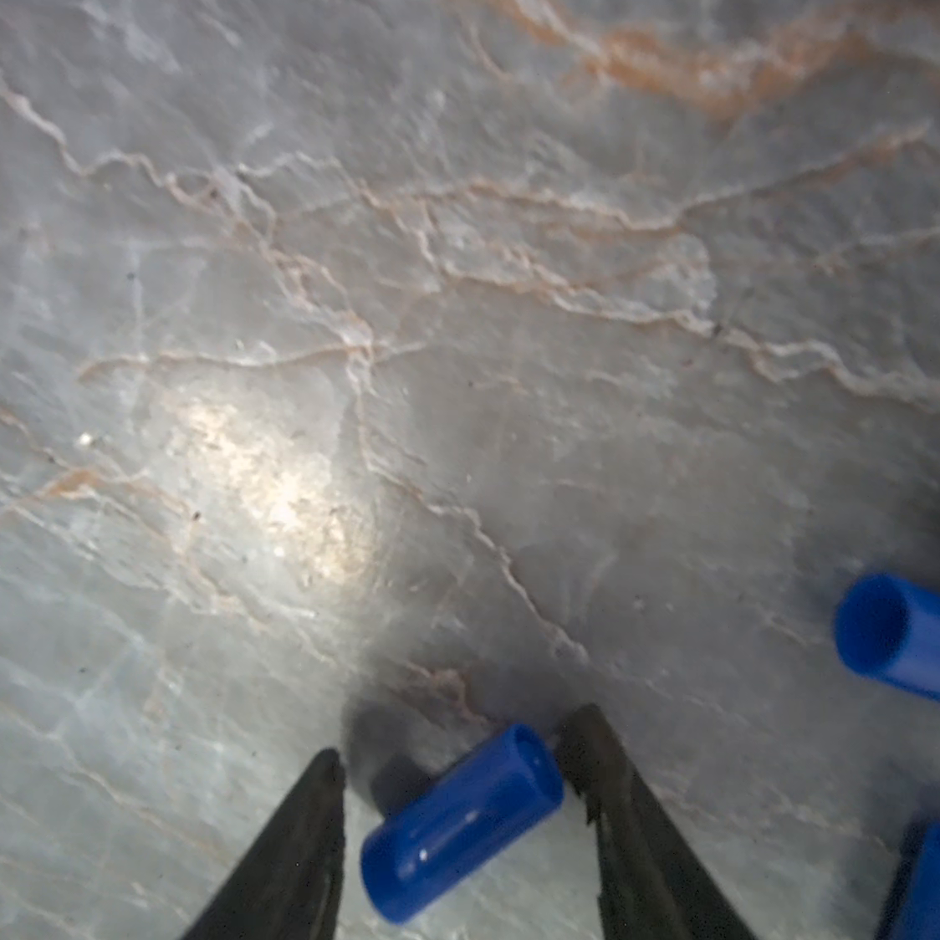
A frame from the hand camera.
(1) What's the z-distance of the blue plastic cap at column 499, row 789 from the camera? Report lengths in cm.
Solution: Around 8.4 cm.
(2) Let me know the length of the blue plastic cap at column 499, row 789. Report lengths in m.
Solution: Maybe 0.035 m.
